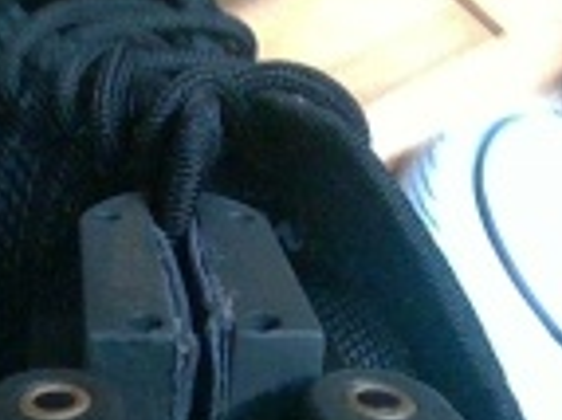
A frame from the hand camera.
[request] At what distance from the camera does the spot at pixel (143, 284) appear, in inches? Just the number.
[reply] 3.4
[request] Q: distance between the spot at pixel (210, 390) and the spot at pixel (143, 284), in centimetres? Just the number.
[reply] 1.3
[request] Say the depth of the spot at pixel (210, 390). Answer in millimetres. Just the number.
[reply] 81
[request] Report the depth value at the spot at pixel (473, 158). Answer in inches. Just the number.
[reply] 8.8
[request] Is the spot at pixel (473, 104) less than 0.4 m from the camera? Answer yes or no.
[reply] yes
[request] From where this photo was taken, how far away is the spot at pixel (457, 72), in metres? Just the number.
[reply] 0.289
